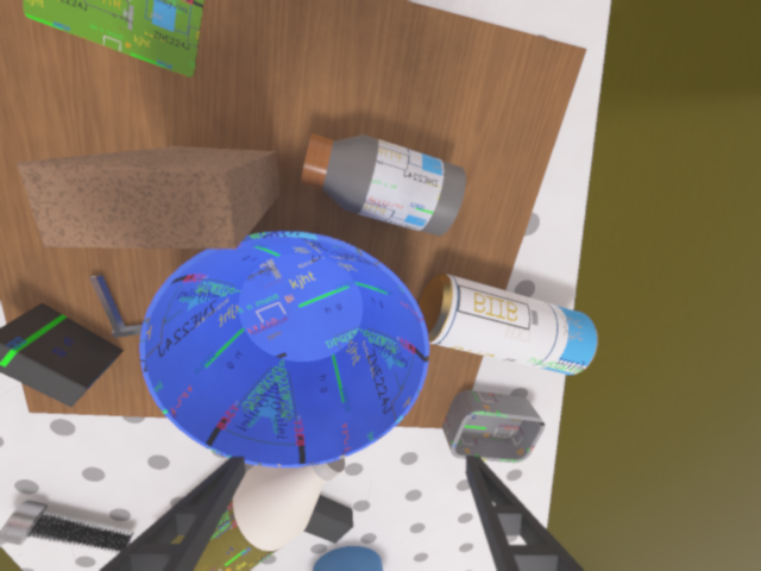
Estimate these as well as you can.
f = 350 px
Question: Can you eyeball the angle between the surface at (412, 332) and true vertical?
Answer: Roughly 19°.

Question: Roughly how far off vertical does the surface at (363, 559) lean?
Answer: Roughly 3°.

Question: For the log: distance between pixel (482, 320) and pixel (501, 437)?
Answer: Roughly 183 mm.

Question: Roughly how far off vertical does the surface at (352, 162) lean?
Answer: Roughly 56°.

